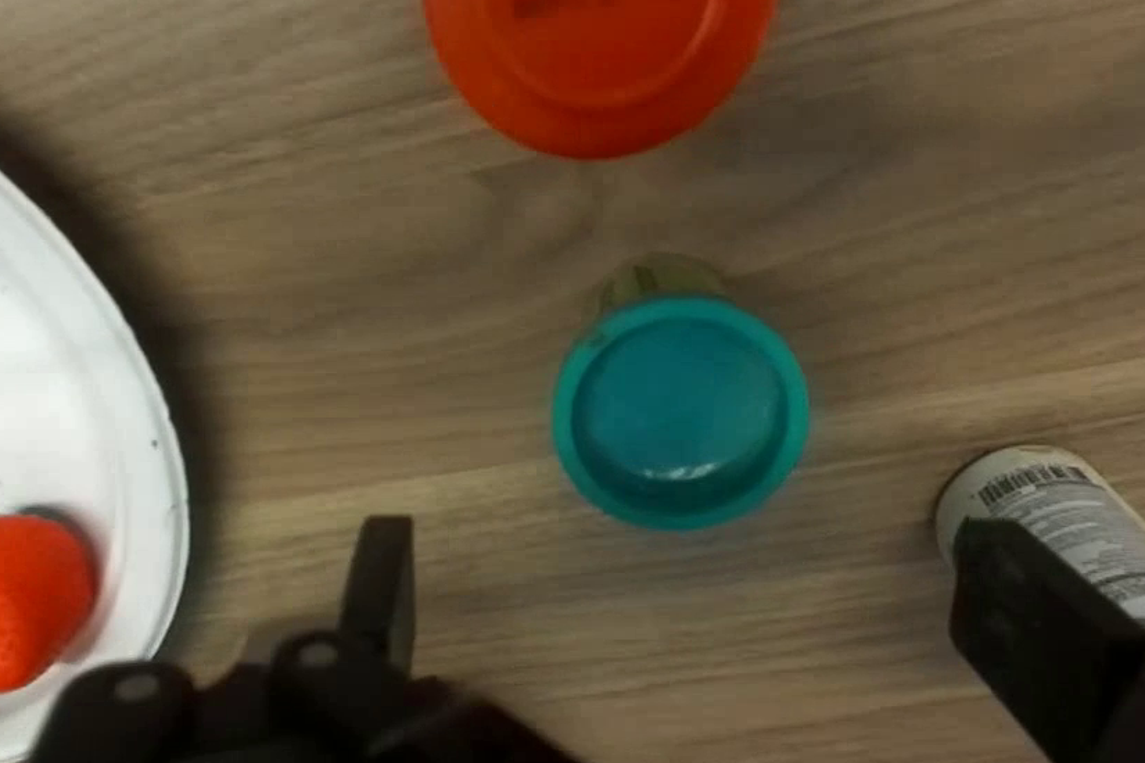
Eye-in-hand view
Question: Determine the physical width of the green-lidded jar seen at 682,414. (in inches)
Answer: Approximately 2.0 in.

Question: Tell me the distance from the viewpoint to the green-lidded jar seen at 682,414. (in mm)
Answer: I'd say 208 mm.

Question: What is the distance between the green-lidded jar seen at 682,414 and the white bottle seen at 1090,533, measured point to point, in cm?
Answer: It comes to 9.3 cm.

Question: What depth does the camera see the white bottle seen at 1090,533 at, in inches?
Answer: About 8.5 in from the camera.

